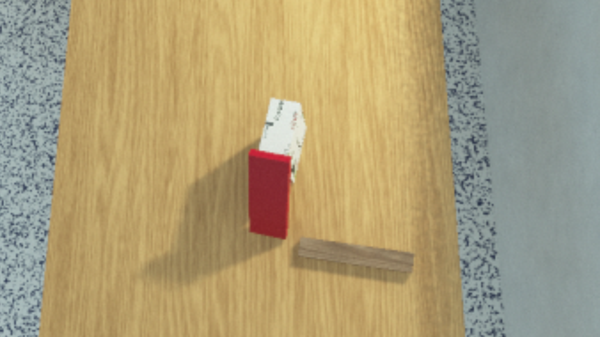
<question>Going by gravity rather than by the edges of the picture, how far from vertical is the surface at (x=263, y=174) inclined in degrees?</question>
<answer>35 deg</answer>
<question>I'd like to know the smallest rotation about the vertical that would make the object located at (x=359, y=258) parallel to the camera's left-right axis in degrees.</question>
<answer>8 deg</answer>
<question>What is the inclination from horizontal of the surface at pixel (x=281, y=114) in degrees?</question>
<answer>0 deg</answer>
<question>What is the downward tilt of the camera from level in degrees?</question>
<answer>75 deg</answer>
